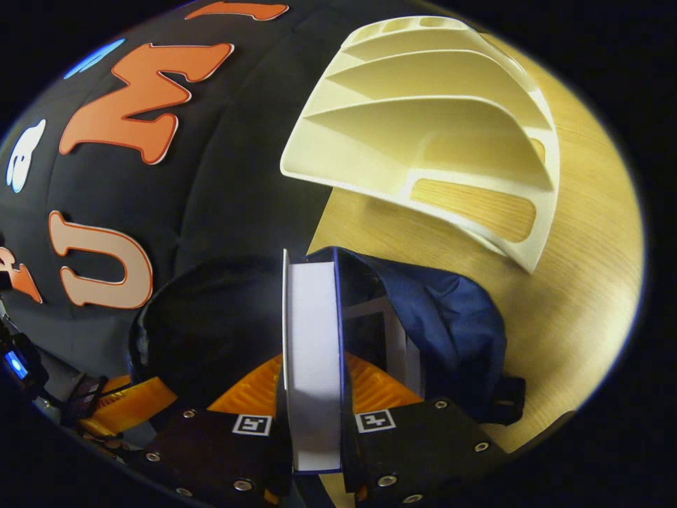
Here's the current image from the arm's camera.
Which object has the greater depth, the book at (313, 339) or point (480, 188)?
Probably point (480, 188).
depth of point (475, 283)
20.4 centimetres or so.
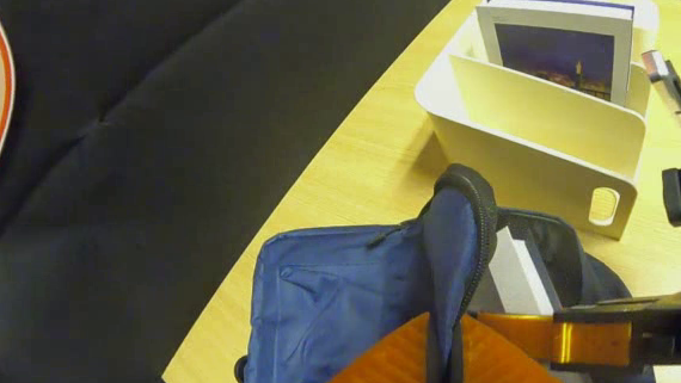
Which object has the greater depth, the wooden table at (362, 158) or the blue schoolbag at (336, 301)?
Probably the wooden table.
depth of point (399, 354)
11.1 centimetres or so.
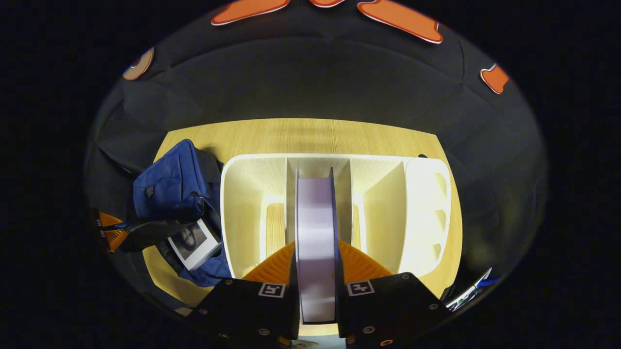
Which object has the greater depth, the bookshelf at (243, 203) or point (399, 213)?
Probably the bookshelf at (243, 203).
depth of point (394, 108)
32.8 centimetres or so.
